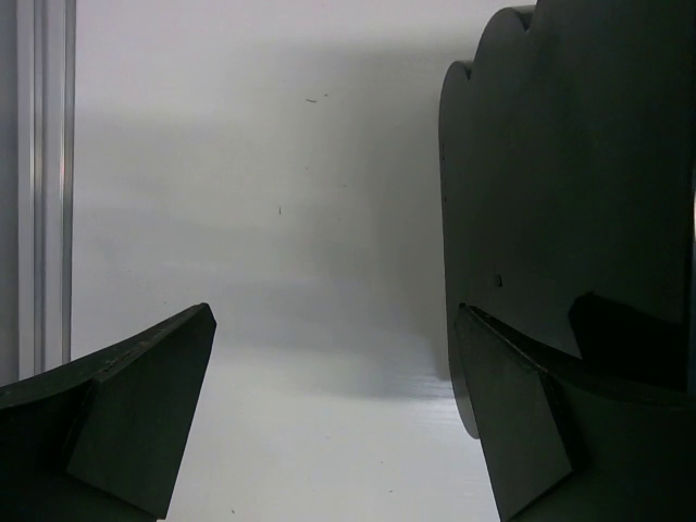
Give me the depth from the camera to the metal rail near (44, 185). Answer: 25.2 centimetres
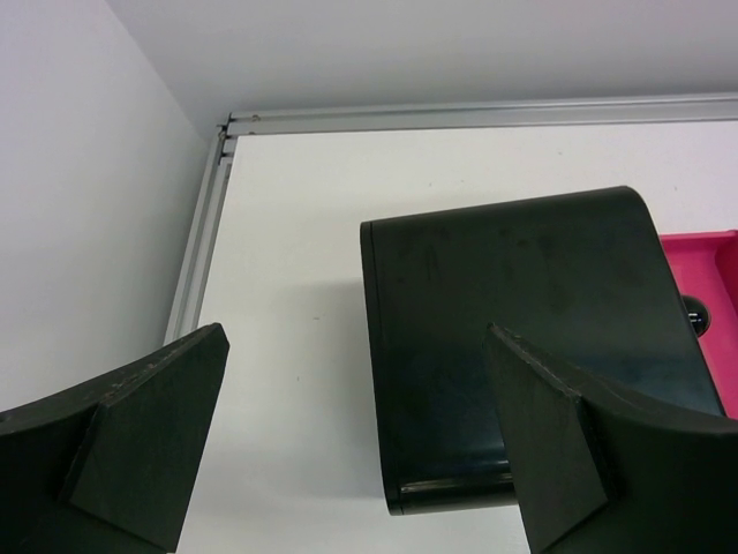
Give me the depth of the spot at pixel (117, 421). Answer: 8.7 centimetres
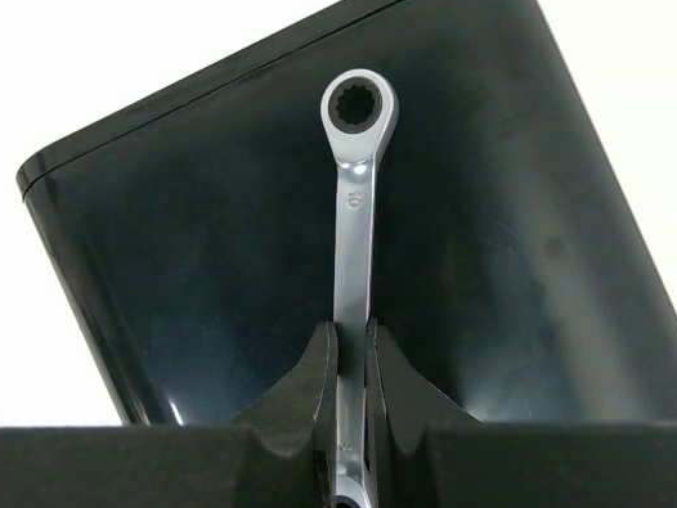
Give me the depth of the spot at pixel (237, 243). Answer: 16.0 centimetres
